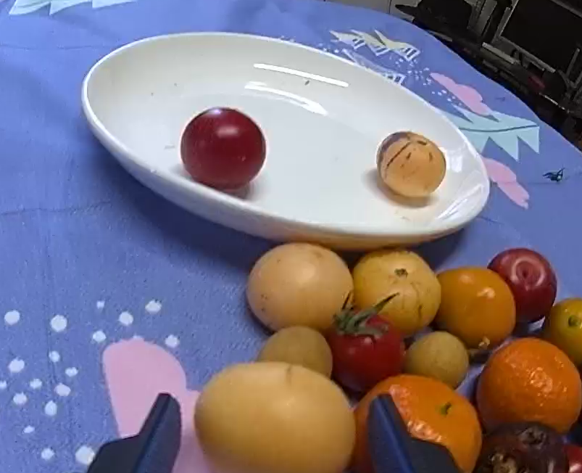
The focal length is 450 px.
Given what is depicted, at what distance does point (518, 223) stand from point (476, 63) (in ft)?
4.30

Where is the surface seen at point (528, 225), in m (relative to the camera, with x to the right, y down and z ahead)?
(0.180, -0.012, 0.305)

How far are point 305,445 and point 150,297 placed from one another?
9.4cm

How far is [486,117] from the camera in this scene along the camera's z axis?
464 mm

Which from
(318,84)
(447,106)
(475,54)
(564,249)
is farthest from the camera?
(475,54)

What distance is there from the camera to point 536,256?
20.7cm

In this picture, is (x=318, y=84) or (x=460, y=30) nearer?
(x=318, y=84)

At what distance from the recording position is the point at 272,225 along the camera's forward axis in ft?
0.57

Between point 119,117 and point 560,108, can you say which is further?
point 560,108

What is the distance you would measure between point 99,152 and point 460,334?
0.682 feet

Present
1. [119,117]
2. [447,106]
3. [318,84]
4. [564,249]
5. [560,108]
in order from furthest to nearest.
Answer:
1. [560,108]
2. [447,106]
3. [318,84]
4. [564,249]
5. [119,117]

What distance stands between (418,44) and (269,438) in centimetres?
62.3

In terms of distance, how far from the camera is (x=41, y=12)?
0.40m

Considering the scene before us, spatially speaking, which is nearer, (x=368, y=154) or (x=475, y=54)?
(x=368, y=154)

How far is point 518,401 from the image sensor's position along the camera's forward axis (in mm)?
143

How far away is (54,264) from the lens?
0.552 feet

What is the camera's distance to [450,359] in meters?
0.16

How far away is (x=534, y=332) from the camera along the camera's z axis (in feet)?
0.69

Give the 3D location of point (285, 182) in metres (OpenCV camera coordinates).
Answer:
(-0.003, -0.030, 0.245)

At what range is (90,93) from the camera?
0.716ft

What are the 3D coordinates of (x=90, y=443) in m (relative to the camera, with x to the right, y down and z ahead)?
(-0.063, 0.064, 0.119)

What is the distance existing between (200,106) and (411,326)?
20.8cm

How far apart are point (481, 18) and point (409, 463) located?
6.398ft
